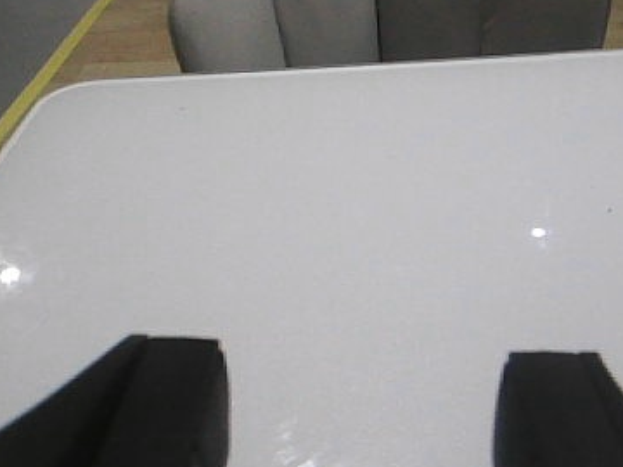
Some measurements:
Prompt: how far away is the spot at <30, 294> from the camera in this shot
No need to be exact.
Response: Close to 57cm.

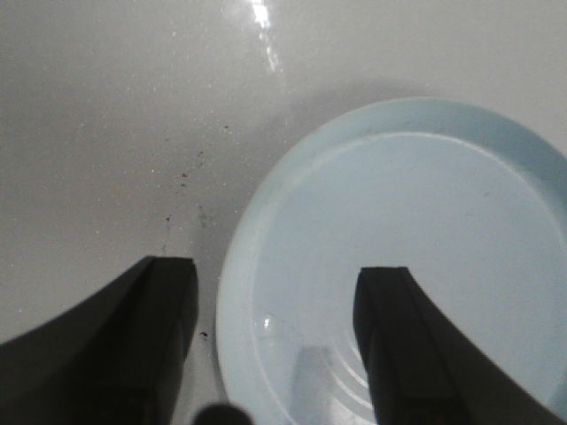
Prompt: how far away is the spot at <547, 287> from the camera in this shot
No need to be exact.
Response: Close to 22cm.

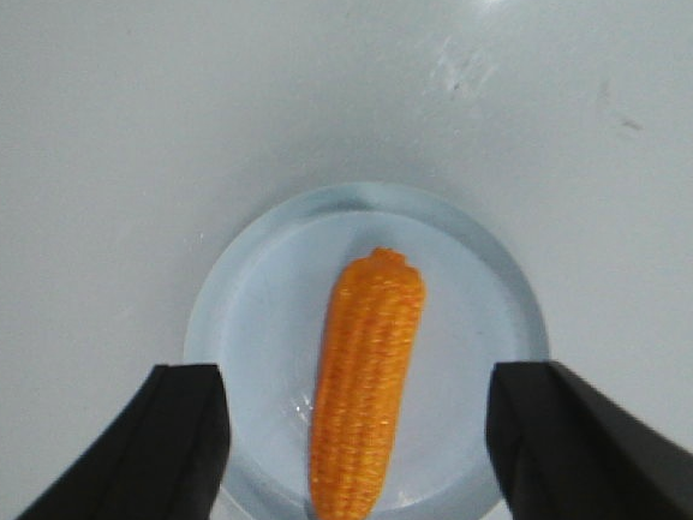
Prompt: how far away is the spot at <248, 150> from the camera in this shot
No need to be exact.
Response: Close to 32cm.

